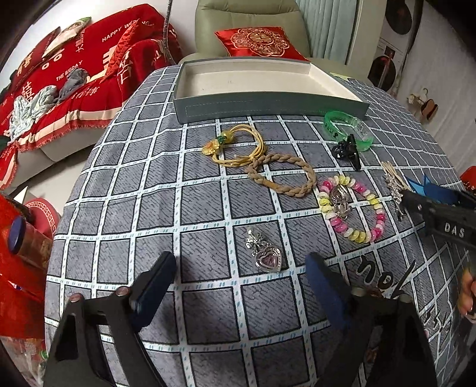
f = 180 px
For my lab report, what is the width of the silver heart pendant at <268, 257> in mm? Leave out the unit.

17

Which of the tray and the red cushion at <245, 46> is the camera farther from?

red cushion

